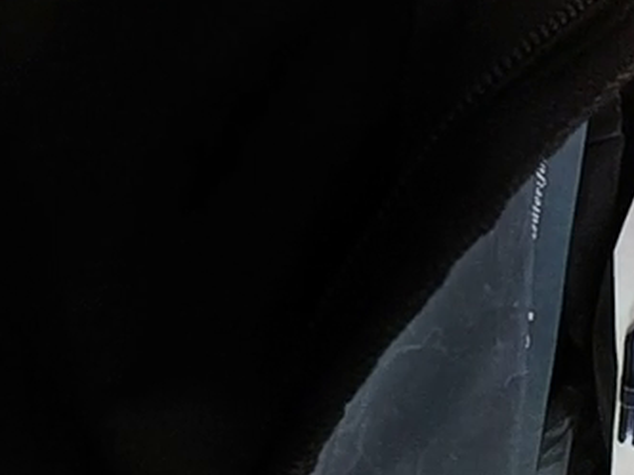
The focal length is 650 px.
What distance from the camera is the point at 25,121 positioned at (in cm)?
11.3

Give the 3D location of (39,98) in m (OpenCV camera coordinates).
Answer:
(-0.053, -0.026, 0.114)

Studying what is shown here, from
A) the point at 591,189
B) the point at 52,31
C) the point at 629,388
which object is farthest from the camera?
the point at 629,388

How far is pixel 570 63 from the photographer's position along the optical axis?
0.079 m

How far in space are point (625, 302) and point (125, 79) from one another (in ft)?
1.441

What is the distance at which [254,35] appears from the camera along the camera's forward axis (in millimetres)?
145

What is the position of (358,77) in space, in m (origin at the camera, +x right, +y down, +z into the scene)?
(0.011, -0.042, 0.168)

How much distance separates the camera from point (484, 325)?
0.176 metres

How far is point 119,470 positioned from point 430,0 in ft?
0.485

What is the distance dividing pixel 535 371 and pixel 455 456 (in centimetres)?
10.4

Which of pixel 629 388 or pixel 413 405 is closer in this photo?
pixel 413 405

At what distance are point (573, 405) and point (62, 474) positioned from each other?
0.277 metres

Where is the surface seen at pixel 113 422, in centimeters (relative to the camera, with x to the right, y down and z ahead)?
(-4.4, 4.0, 13.3)

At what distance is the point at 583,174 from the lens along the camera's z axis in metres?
0.296

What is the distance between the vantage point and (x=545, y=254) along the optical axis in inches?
9.66

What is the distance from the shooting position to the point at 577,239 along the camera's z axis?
29.7 cm

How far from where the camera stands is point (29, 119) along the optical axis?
11.3 cm

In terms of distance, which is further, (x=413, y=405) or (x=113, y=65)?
(x=413, y=405)

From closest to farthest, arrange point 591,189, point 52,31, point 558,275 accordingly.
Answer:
point 52,31
point 558,275
point 591,189

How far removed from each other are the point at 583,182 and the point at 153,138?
0.230 metres

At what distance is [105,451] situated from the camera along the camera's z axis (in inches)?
5.15

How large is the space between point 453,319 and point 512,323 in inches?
1.08

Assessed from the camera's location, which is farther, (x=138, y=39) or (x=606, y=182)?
(x=606, y=182)
